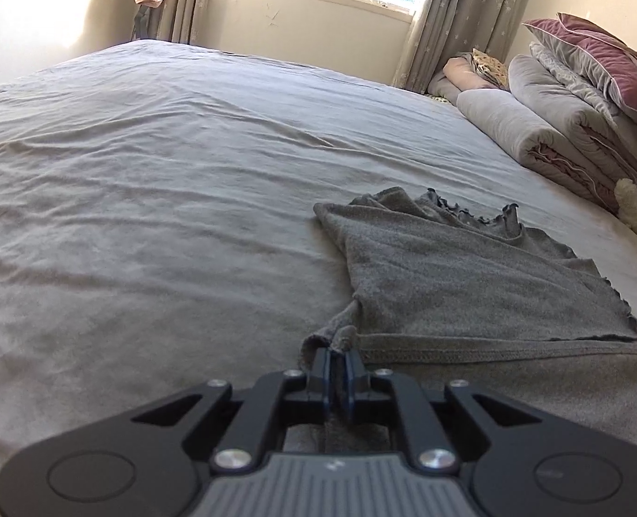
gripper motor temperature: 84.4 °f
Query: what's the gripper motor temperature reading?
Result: the gripper motor is reading 84.4 °f.
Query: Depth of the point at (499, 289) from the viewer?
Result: 9.4 inches.
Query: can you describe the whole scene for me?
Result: a dark gripper is closed at the edge of a grey piece of clothing lying on a bed with a wrinkled grey sheet. folded bedding and a dark pink and grey pillow are piled up on the right. there are curtains and part of a bright window in the background.
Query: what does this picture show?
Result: a black and grey gripper at a grey garment on a bed, with folded bedding stacked off to the side.
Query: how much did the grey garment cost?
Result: can't tell from a photo
